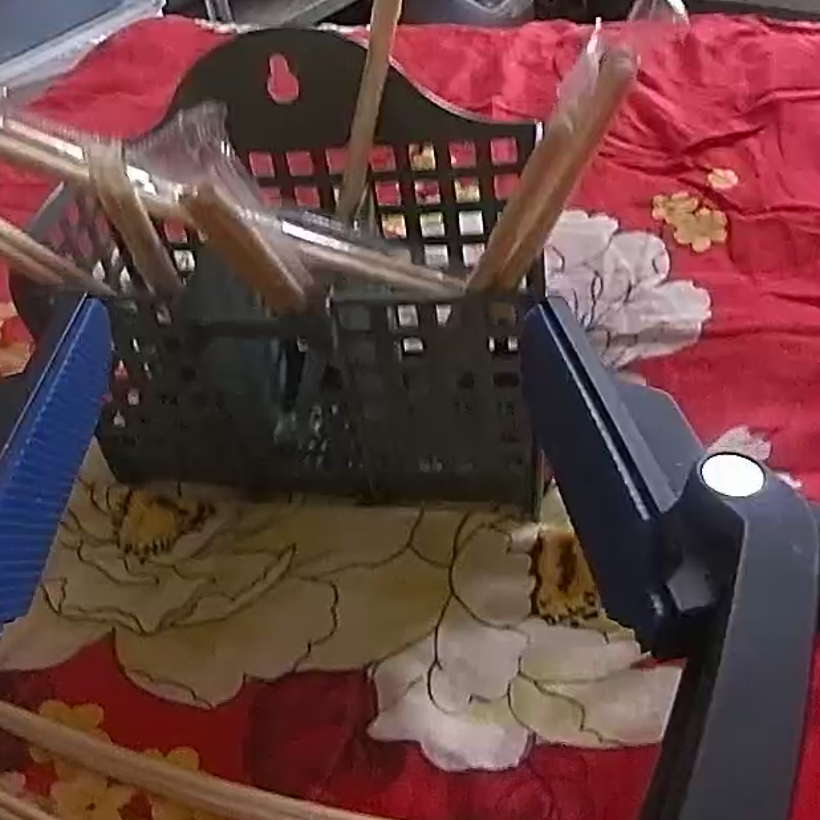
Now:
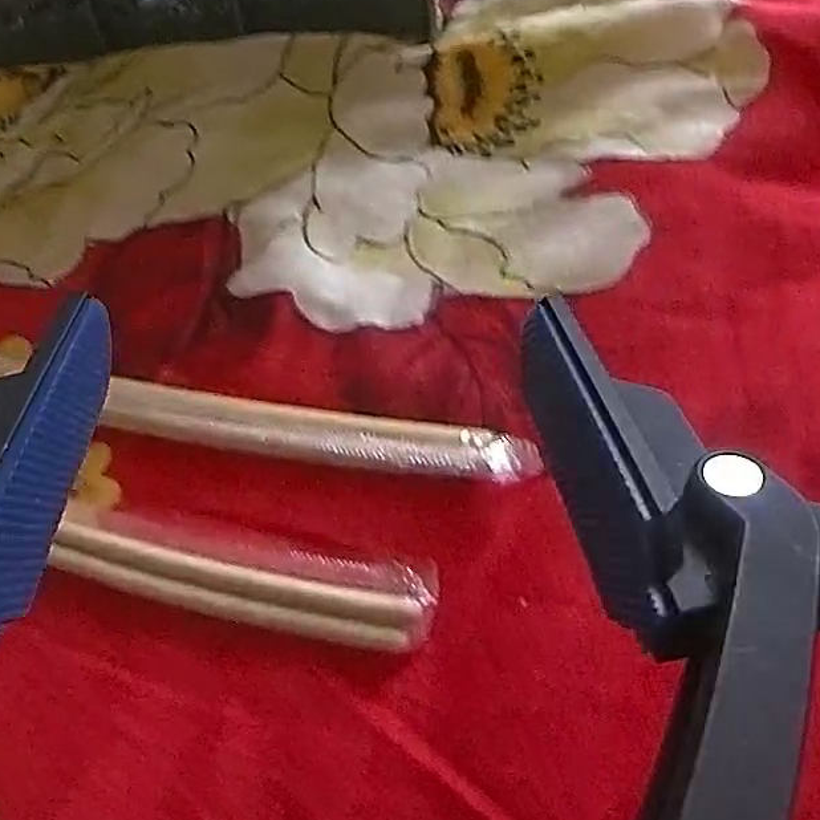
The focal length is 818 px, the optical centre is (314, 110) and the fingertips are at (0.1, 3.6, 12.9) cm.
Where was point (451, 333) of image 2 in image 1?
[540, 774]
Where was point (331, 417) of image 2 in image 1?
out of view
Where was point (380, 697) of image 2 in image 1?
out of view
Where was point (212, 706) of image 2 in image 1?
out of view
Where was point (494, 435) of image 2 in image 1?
out of view
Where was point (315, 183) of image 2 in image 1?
[437, 646]
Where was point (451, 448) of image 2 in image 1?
out of view
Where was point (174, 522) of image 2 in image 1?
out of view
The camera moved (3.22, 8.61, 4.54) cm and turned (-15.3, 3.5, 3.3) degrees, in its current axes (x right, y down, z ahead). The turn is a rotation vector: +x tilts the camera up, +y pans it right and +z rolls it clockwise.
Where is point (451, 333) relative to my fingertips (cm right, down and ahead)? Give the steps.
Same point in image 1: (540, 774)
Lens distortion: too large to triangulate
Depth ≈ 17.0 cm
Right of the camera ≈ 3.0 cm
Down from the camera ≈ 4.8 cm
From the fingertips = (right, down, depth) - fingertips = (3.0, 4.8, 17.0) - (0.1, 3.6, 12.9) = (2.9, 1.2, 4.1) cm
Between the fingers? no
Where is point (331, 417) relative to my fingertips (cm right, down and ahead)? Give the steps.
Same point in image 1: out of view, so can't triangulate
Depth ≈ 15.8 cm
Right of the camera ≈ 0.3 cm
Down from the camera ≈ 6.2 cm
From the fingertips = (right, down, depth) - fingertips = (0.3, 6.2, 15.8) - (0.1, 3.6, 12.9) = (0.2, 2.6, 2.9) cm
Between the fingers? no
